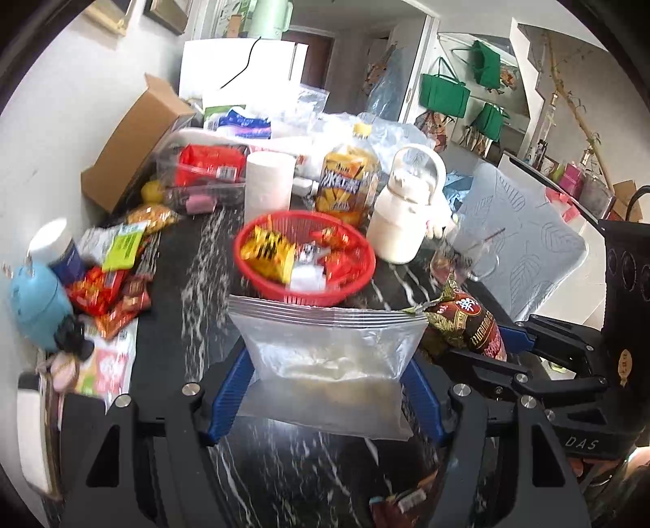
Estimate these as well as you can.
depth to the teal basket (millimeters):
not in this picture
